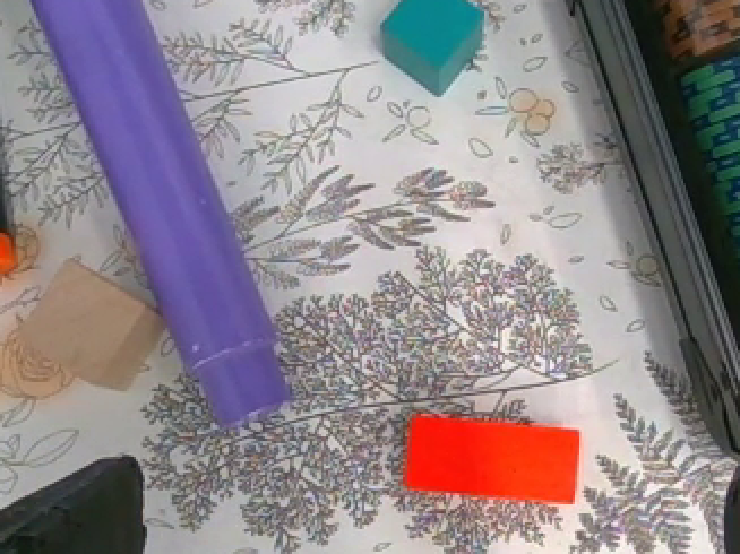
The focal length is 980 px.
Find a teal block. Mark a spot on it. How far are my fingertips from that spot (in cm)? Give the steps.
Where the fingertips would meet: pixel (424, 479), depth ≈ 14.9 cm
Teal block: pixel (433, 32), depth ≈ 31.7 cm
Forward = object depth - fingertip depth = 31.7 - 14.9 = 16.8 cm
Right of the fingertips ≈ 0.0 cm
Down from the fingertips ≈ -12.4 cm
Total distance = √(forward² + right² + down²) = √(16.8² + 0.0² + (-12.4)²) = 20.9 cm
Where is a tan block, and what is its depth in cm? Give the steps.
Location: (87, 324)
Edge pixels: (44, 296), (145, 360)
Apparent span = √((145 - 44)² + (360 - 296)²) = 120 px
True span ≈ 3.7 cm
Distance = focal length × true span / apparent span = 980 × 3.7 / 120 = 30.2 cm
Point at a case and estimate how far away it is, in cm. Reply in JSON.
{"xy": [725, 378], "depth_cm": 28.0}
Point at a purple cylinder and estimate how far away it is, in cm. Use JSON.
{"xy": [121, 120], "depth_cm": 30.8}
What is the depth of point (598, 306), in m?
0.330
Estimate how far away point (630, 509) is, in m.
0.322
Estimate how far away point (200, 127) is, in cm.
33.9
